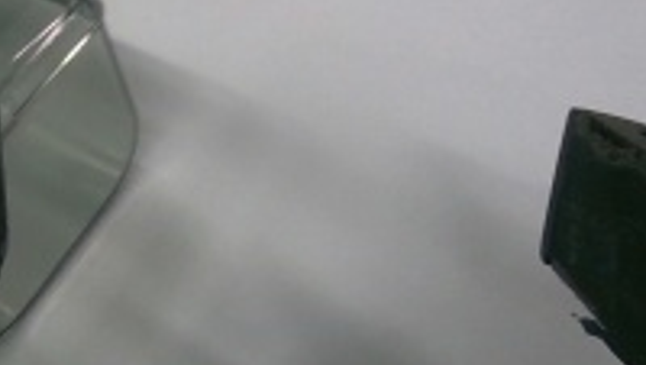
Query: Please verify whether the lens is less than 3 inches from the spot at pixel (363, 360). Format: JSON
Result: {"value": false}
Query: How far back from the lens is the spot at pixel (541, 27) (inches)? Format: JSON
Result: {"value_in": 6.9}
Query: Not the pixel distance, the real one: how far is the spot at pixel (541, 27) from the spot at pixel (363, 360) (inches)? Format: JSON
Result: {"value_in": 3.6}
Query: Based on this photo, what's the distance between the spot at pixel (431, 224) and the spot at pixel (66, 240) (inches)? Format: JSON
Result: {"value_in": 3.0}
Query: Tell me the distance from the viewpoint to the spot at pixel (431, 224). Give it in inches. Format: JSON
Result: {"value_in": 5.9}
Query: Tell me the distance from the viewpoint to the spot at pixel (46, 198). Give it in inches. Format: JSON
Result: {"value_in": 5.9}
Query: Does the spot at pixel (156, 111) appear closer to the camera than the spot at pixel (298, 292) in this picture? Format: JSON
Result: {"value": false}
